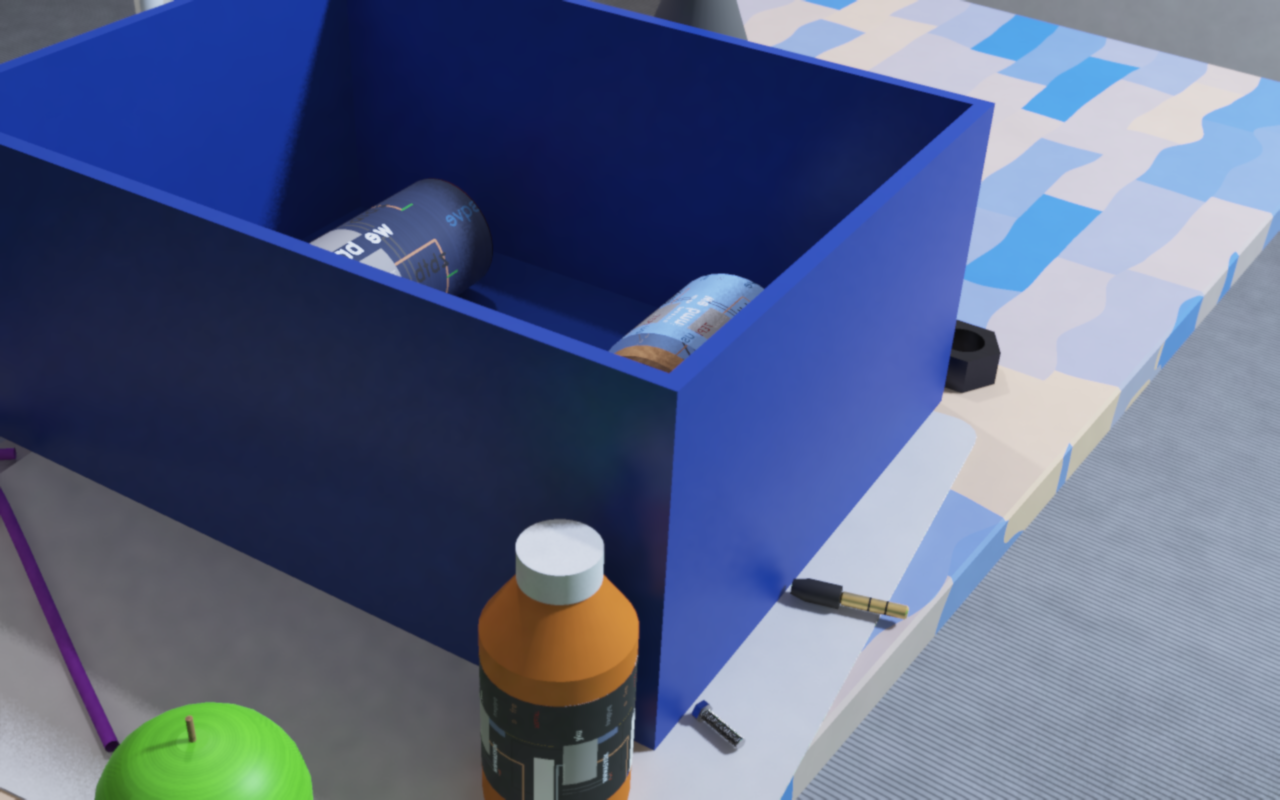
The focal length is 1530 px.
Please report how much more distance separates the camera from the surface at (x=1217, y=559) than from the plug at pixel (x=844, y=598). Report lengths in m. Round it. Just the number. 1.45
Please report how much more distance separates the camera from the surface at (x=451, y=207) than from the bottle at pixel (x=557, y=673). Report lengths in m. Round it. Just the number. 0.32
Please report how much more distance separates the camera from the bolt at pixel (x=716, y=723) than from the surface at (x=188, y=755). Report lengths in m. Round it. Just the number. 0.11
Please report how much more distance separates the camera from the surface at (x=997, y=711) than from the surface at (x=646, y=31). Report lengths in m. Round it. Just the number. 1.06
i need the depth for the surface at (x=647, y=397)
Report lengths in m. Round it. Just the number. 0.52
